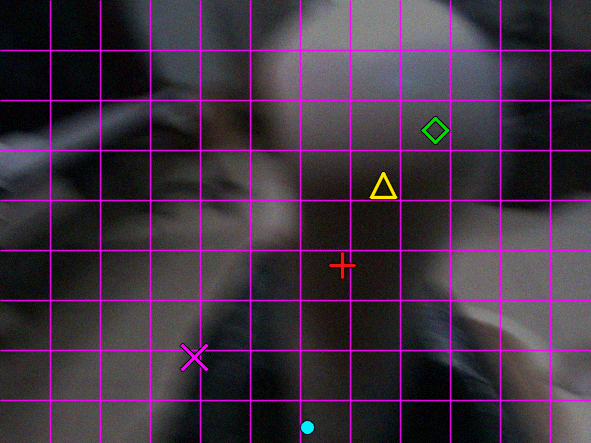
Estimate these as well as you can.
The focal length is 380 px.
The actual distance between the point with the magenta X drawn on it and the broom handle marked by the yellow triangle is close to 4.2 centimeters.
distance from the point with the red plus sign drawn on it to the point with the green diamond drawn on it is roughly 2.5 centimeters
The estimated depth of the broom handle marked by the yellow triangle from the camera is 5.2 centimeters.
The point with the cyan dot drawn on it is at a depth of 6.2 centimeters.
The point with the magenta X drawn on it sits 6.3 centimeters from the camera.
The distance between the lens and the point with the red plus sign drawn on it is 6.2 centimeters.
